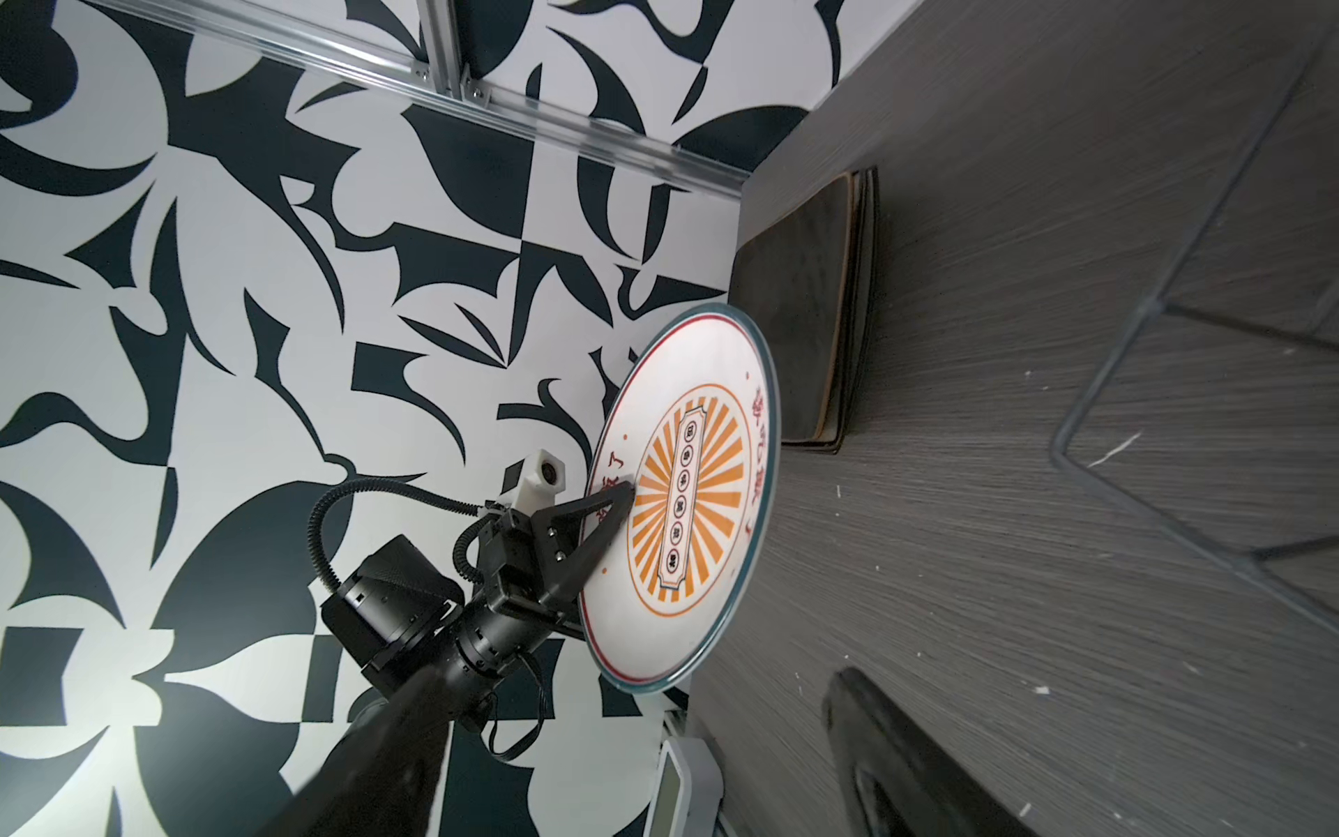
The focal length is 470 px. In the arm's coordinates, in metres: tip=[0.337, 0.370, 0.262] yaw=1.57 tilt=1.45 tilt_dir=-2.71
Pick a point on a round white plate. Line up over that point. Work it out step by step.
Round white plate: at (690, 440)
Where the gripper would land: right of the image
Error right in the image: about -0.106 m
Error up in the image: about 0.145 m
Image right, in the arm's axes = (cos(yaw), sin(yaw)) = (cos(1.57), sin(1.57)) = (0.001, 1.000)
Image up, in the arm's axes = (-sin(yaw), cos(yaw)) = (-1.000, 0.001)
Move = error right * image right + error up * image up = -0.106 * (0.001, 1.000) + 0.145 * (-1.000, 0.001) = (-0.145, -0.106) m
Goal = tip + move = (0.337, 0.370) + (-0.145, -0.106) = (0.192, 0.264) m
Distance to move = sqrt((-0.145)^2 + (-0.106)^2) = 0.180 m
Lined up to begin with (within 0.02 m)? 0.180 >= 0.02, so no
